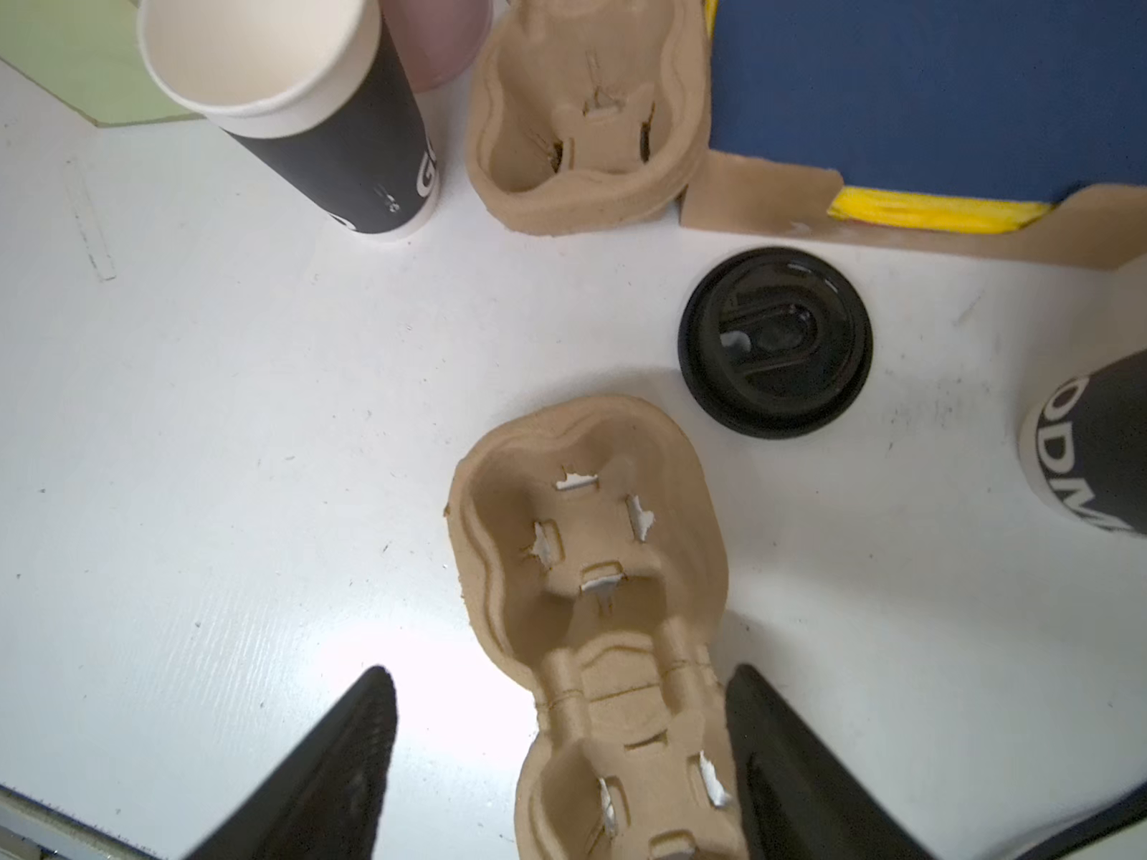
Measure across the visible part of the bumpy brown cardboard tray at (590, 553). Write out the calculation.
Physical span ≈ 9.0 cm
Edge pixels: (496, 664), (721, 615)
Span in pixels = √((721 - 496)² + (664 - 615)²) = 230 px
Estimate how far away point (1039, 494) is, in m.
0.214
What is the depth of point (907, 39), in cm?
20.8
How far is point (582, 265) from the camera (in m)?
0.258
